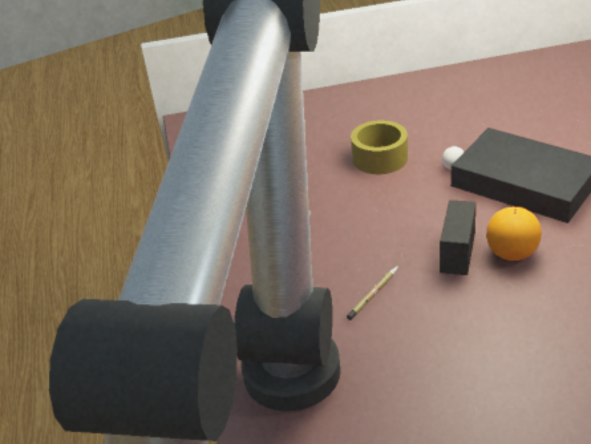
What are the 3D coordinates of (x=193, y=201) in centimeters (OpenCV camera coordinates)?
(-8.0, -1.6, 70.1)

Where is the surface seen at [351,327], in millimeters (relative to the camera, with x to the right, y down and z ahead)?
(77, 145, 1209)

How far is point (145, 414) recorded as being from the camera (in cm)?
59.7

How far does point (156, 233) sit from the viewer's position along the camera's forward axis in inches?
26.98

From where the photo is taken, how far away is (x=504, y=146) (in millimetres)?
1447

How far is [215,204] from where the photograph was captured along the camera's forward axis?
0.707 meters

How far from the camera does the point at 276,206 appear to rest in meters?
0.994

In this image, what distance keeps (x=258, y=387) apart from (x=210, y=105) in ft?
1.447

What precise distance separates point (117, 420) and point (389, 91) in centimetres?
121.7

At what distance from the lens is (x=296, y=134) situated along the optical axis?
3.196 ft

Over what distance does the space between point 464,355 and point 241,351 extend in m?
0.298

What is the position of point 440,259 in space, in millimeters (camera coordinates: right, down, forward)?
(209, 55, 1263)

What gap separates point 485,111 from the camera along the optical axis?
162.4cm

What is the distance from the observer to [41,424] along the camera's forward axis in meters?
2.177

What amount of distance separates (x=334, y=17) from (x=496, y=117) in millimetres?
365

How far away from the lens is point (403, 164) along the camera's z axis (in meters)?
1.501
